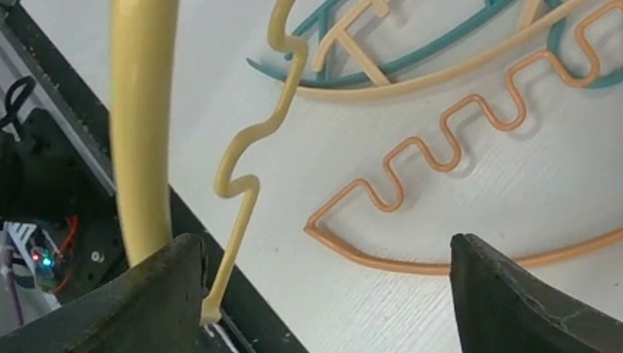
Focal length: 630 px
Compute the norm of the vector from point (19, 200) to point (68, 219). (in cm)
5.3 cm.
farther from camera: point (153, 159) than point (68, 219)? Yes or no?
No.
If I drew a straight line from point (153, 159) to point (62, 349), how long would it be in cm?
5.0 cm.
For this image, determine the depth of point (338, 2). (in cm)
47.0 cm.
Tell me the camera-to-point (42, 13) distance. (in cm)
66.7 cm.
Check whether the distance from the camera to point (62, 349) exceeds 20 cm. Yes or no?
No.
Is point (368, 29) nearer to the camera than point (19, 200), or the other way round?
Point (368, 29).
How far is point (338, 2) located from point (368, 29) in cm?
3.6 cm.
